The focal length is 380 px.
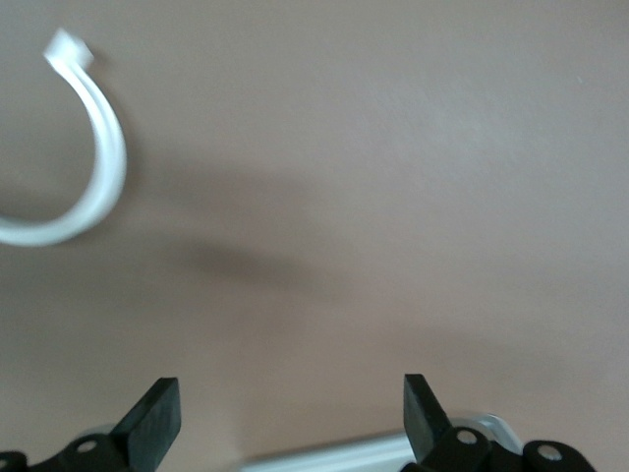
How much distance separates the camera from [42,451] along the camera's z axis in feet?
1.315

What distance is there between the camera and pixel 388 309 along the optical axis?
371 mm

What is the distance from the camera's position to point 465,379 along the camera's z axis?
1.296 ft

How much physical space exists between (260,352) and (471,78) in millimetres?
315

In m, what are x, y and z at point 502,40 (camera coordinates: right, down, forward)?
(0.152, -0.164, 0.310)

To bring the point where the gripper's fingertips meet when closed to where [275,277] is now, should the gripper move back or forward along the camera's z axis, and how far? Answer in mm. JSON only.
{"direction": "forward", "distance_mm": 194}

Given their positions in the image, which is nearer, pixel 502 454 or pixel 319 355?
pixel 502 454

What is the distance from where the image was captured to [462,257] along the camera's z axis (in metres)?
0.359

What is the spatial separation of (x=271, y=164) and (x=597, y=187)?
29.7 cm

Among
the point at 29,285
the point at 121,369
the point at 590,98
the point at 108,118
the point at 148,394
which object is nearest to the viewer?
the point at 148,394

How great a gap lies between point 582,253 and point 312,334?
0.892ft

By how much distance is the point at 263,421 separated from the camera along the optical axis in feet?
1.315

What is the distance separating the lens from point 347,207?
13.51 inches

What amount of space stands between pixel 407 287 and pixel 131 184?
26.8 cm

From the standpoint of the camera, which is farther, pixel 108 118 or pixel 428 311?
pixel 428 311

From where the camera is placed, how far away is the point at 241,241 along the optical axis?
348 millimetres

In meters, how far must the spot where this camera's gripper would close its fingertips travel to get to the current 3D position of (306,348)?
0.220

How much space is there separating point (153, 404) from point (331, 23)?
29.6 centimetres

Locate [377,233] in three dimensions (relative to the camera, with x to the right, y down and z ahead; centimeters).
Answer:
(5.5, -0.6, 35.1)

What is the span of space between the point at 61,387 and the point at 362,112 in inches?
15.63

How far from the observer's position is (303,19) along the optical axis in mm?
301

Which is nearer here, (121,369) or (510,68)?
(510,68)

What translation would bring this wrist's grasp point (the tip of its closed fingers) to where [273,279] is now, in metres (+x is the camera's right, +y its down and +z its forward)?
(-0.031, -0.025, 0.195)

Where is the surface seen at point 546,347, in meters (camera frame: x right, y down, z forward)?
(0.236, 0.110, 0.388)

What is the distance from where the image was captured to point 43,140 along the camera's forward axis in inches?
12.52

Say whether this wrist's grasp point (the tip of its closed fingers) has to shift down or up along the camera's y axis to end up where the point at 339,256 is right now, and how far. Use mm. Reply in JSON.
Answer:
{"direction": "up", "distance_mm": 48}

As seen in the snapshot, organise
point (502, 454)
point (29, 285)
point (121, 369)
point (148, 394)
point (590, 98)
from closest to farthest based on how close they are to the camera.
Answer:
point (502, 454) < point (148, 394) < point (590, 98) < point (29, 285) < point (121, 369)
